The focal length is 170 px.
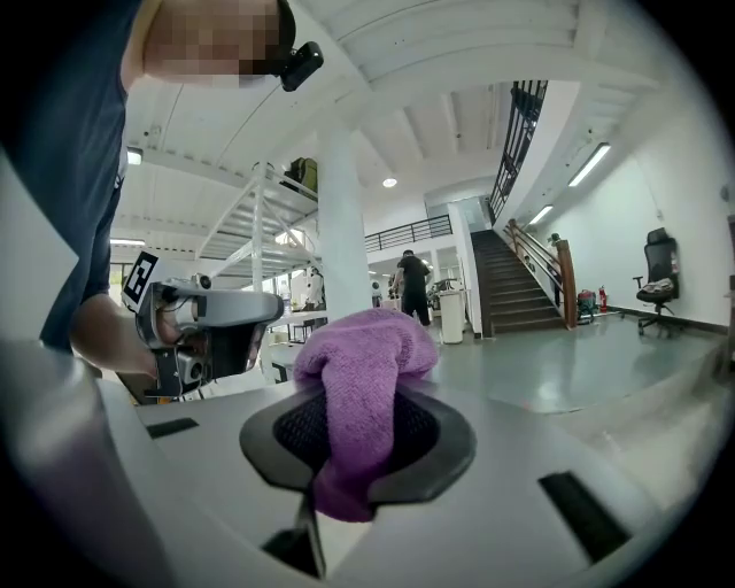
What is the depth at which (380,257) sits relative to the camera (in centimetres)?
727.6

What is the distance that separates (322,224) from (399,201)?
22.523ft

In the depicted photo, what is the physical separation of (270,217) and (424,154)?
7.128 meters

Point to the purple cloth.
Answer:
(358, 378)

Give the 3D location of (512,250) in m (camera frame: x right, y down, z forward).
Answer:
(3.820, -1.025, 3.644)

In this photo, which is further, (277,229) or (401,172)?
(401,172)

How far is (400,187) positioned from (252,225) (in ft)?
23.127

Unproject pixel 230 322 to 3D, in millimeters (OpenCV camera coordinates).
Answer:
(-126, 30, 137)

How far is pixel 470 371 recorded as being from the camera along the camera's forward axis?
138.1 centimetres

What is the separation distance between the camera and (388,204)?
7.096m

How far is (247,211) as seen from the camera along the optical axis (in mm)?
1100

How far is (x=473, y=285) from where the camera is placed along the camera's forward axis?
2301mm

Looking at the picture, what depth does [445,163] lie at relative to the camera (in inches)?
222.29

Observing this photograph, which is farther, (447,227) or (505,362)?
(447,227)

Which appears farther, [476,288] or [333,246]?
[476,288]

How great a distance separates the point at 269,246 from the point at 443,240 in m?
6.342

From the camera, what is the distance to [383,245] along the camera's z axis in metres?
7.296

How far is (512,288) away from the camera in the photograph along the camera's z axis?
2.694m
